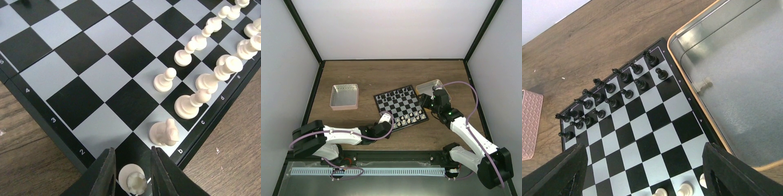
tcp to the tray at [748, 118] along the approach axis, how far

3.9 inches forward.

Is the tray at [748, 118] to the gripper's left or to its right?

Right, no doubt.

